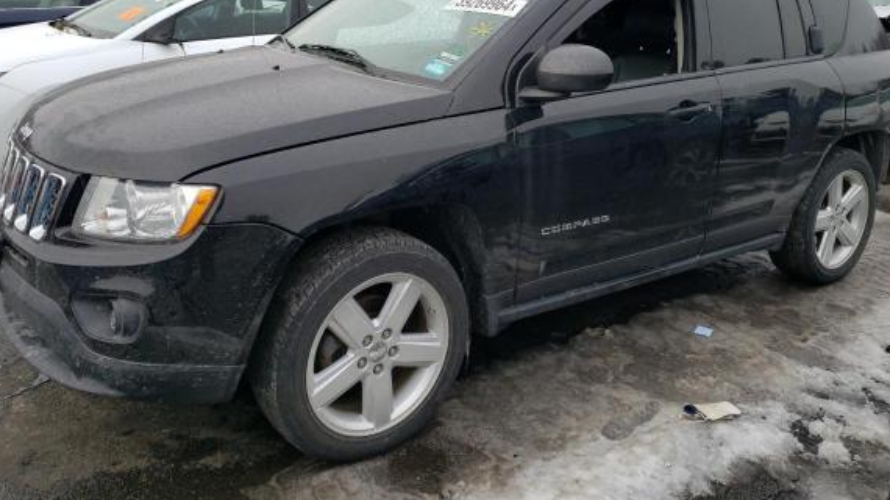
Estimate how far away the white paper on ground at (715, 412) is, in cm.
305.5
